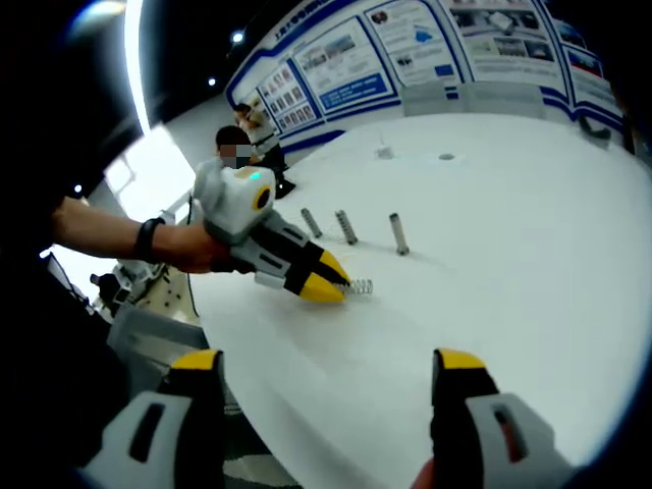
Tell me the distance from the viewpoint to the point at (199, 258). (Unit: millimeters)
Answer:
209mm
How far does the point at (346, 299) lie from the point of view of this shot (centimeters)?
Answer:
24.7cm
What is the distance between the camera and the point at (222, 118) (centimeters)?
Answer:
353.1cm
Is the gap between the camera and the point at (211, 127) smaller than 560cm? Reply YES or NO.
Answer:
YES
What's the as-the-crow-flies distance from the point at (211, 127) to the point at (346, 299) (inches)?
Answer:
191.8in
